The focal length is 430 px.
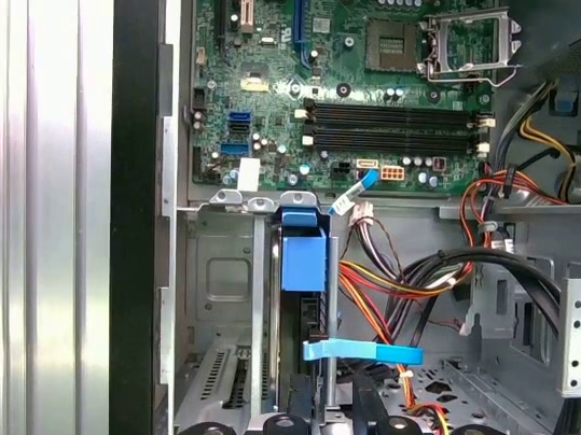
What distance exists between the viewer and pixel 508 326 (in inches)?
12.23

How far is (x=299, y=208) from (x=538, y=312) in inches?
10.35

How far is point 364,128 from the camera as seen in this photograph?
346 millimetres

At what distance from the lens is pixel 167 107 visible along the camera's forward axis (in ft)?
0.628

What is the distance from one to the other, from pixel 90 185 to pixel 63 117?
59 mm

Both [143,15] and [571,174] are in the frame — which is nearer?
[143,15]

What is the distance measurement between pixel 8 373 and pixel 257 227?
0.291m

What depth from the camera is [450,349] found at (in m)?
0.367

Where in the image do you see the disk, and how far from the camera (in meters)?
[305, 289], 0.206 meters

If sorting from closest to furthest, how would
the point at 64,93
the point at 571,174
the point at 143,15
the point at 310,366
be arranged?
the point at 143,15, the point at 310,366, the point at 571,174, the point at 64,93

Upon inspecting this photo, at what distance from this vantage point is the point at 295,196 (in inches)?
8.15

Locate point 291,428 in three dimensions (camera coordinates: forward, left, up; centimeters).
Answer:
(10.6, 0.0, -5.3)

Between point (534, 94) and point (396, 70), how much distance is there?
11.5cm

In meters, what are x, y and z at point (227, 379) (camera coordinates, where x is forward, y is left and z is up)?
(0.282, 0.041, -0.108)

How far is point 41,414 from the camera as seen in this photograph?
356mm

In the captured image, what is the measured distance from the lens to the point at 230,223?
35.7cm

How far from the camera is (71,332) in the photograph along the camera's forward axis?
1.169 feet

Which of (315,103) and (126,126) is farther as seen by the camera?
(315,103)
